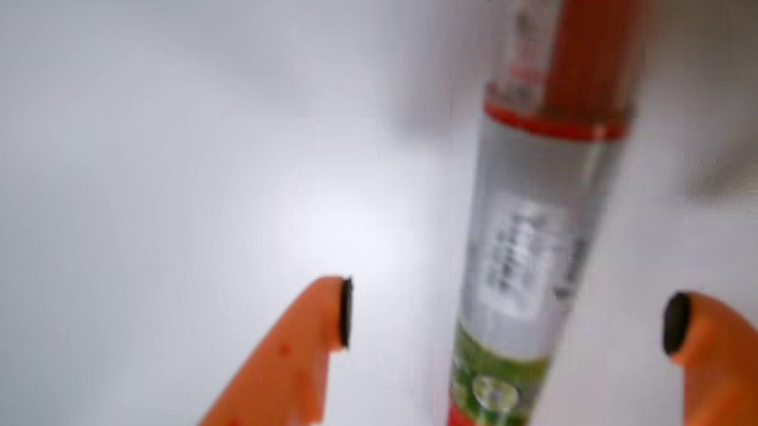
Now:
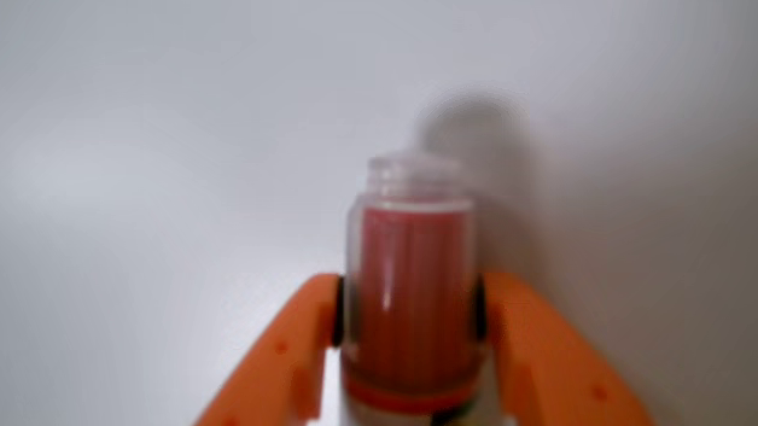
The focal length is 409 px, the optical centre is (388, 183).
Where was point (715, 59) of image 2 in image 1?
out of view
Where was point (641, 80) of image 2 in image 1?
out of view
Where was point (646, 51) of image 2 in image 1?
out of view
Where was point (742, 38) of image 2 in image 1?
out of view
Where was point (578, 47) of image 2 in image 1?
out of view
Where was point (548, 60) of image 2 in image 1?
out of view
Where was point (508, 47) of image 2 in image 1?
out of view
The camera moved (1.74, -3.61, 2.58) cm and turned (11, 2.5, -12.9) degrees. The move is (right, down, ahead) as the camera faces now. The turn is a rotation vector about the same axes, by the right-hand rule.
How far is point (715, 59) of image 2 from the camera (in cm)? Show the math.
In image 1: out of view, so can't triangulate
Estimated depth: about 11.5 cm
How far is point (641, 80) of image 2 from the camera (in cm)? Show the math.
In image 1: out of view, so can't triangulate
Estimated depth: about 12.0 cm
